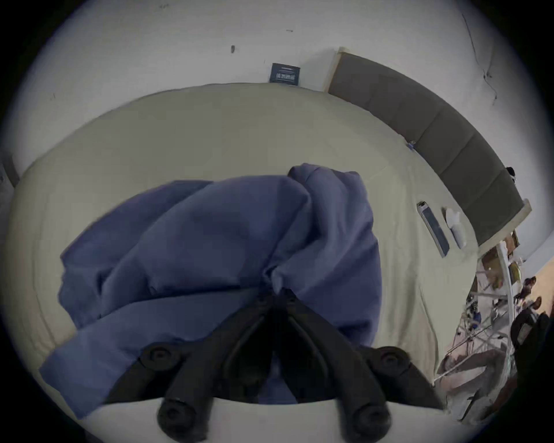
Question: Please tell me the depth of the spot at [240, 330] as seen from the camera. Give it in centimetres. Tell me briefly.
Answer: Looking through the camera, the spot at [240, 330] is about 6.4 cm away.

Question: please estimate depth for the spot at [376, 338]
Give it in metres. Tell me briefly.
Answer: The spot at [376, 338] sits 0.130 m from the camera.

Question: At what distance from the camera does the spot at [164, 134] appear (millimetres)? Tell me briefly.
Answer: From the lens, the spot at [164, 134] is about 235 mm away.

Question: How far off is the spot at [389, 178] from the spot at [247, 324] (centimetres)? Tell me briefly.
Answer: From the spot at [247, 324] to the spot at [389, 178] it is 38.8 cm.

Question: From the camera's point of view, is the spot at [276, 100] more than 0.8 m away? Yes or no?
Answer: no

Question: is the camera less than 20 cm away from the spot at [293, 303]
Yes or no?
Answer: yes

